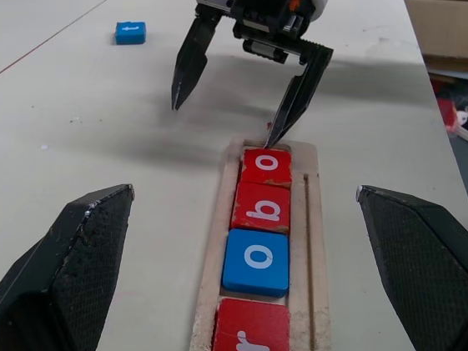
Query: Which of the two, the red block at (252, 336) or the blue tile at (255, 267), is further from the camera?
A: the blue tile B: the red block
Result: A
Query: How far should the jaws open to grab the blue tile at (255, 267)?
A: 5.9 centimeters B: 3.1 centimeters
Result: B
